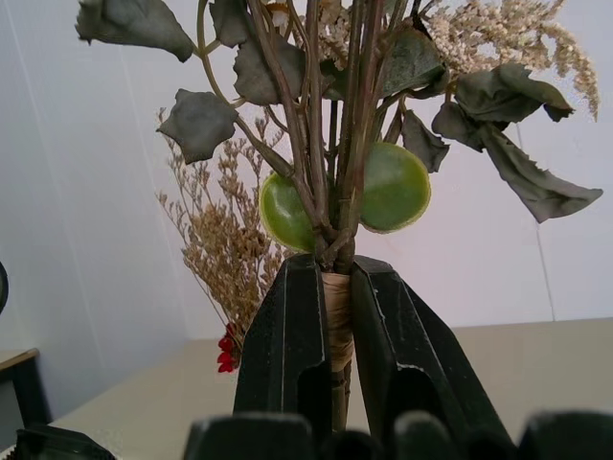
The camera is separated from pixel <471, 110> by 11.5 cm.
The camera is separated from pixel <347, 310> by 9.2 cm.
Of the two, pixel <320, 265> and pixel <494, 322>, the one nearest the camera is pixel <320, 265>.
In this photo, of pixel <417, 68> and pixel <462, 284>, the one closer to the camera is pixel <417, 68>.
The z-distance from the camera to pixel <248, 74> is 10.4 cm.
From pixel <471, 110> to pixel <248, 74> it is 6.8 cm.
In the real scene, pixel <347, 310> and pixel <320, 265> are separated by 1.3 cm, point to point.
